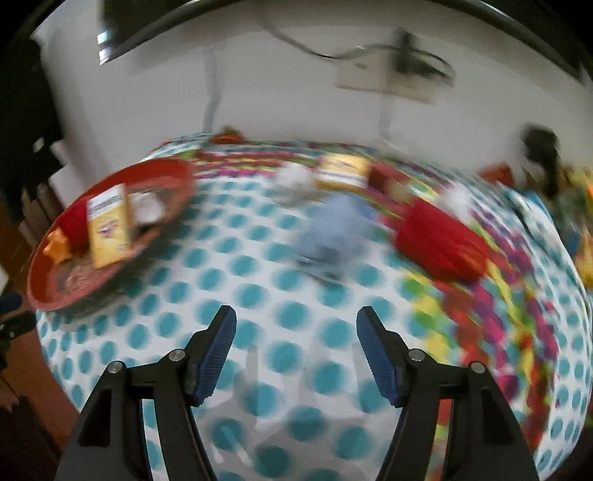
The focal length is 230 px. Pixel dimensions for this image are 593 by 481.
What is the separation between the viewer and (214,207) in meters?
0.272

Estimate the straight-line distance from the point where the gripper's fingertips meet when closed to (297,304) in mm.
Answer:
46

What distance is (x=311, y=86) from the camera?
1.072 ft

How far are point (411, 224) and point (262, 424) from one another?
192 millimetres

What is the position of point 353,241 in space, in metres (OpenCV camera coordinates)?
(0.047, -0.008, 0.181)

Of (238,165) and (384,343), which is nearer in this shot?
(384,343)

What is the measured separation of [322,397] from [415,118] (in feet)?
1.379

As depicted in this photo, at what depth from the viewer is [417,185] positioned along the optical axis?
29.2 cm

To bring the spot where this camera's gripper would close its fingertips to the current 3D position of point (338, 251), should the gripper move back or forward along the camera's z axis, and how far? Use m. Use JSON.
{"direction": "forward", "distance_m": 0.036}

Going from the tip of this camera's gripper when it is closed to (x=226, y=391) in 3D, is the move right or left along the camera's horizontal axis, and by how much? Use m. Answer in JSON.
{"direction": "left", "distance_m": 0.047}

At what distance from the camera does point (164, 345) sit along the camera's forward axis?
0.490 ft

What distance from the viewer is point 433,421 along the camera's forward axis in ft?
0.138

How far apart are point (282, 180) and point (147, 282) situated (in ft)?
0.597

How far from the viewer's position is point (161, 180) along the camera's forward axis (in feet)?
1.132

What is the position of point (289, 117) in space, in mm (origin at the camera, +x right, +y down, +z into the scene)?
(-11, -258, 384)

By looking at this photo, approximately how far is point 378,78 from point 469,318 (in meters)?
0.365

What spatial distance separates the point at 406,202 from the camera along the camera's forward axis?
0.262 m

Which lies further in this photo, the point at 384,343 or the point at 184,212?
the point at 184,212

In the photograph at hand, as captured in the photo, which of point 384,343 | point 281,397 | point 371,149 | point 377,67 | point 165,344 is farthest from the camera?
point 371,149

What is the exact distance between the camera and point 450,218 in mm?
171

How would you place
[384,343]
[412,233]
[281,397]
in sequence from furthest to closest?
[412,233] → [281,397] → [384,343]

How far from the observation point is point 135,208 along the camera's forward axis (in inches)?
8.81

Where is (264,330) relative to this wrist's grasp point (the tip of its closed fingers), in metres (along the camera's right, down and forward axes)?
(-0.024, 0.022, 0.031)

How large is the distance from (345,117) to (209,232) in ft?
1.017

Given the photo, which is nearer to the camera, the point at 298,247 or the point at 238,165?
the point at 298,247

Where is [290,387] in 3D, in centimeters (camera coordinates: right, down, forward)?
(-0.3, 8.9, 13.0)

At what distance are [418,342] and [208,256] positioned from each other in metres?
0.202
